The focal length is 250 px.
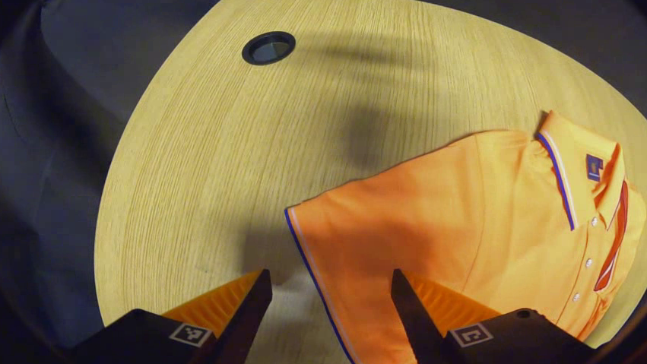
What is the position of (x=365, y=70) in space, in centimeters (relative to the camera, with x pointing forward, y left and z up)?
(18.7, -3.6, 10.9)

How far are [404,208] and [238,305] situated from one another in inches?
4.94

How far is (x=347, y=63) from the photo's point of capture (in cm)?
19.0

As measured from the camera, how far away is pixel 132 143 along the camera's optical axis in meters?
0.197

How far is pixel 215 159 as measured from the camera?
7.16 inches

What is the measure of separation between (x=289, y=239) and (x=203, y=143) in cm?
11.6

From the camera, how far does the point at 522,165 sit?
0.152m

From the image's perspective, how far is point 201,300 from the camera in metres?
0.102

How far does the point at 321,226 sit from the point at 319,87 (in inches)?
4.88

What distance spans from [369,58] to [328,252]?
18.6cm

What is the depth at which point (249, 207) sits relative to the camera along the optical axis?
17.1cm

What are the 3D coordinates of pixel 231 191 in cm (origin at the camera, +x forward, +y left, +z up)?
(17.5, 7.0, -0.9)

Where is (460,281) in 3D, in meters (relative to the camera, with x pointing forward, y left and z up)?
(0.142, -0.098, -0.083)

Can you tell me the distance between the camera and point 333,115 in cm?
18.0

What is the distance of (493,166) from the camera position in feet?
0.511

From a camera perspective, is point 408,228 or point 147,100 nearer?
point 408,228

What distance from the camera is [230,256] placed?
0.165 metres

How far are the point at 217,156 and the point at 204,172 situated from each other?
1.8 centimetres

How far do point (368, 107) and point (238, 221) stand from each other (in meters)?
0.140

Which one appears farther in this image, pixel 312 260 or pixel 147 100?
pixel 147 100
